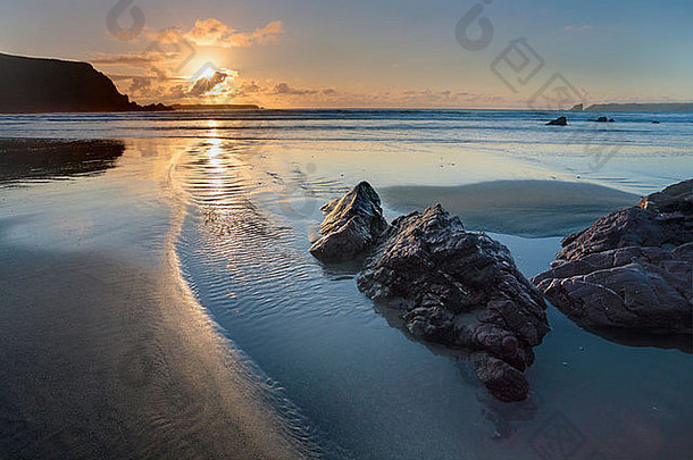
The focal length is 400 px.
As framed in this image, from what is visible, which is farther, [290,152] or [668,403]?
[290,152]

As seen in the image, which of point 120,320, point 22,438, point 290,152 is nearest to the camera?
point 22,438

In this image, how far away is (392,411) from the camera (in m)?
2.88

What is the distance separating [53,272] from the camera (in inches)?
193

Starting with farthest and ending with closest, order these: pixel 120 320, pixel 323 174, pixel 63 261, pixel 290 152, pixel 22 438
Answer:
pixel 290 152 > pixel 323 174 > pixel 63 261 > pixel 120 320 > pixel 22 438

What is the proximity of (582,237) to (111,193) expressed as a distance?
31.2 feet

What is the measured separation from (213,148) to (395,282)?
17.6 meters

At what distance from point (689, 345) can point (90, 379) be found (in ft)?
16.8

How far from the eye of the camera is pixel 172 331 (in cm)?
375

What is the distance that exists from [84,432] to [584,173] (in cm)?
1397

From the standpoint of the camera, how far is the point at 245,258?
5539 millimetres

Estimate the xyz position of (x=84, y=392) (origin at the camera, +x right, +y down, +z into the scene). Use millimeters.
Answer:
(-1907, 1183, 2916)

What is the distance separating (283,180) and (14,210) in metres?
5.92

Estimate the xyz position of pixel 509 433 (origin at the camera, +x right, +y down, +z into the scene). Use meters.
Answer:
(1.08, 1.35, 2.66)

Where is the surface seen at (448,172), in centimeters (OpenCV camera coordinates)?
(323, -184, 1271)

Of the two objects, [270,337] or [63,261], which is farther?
[63,261]

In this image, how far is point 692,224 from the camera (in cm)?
556

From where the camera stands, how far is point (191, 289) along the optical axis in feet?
15.1

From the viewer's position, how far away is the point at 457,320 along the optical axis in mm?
3730

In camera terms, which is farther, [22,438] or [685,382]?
[685,382]

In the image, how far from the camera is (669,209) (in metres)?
5.89

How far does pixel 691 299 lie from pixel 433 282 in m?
2.39

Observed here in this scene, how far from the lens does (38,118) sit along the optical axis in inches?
2164
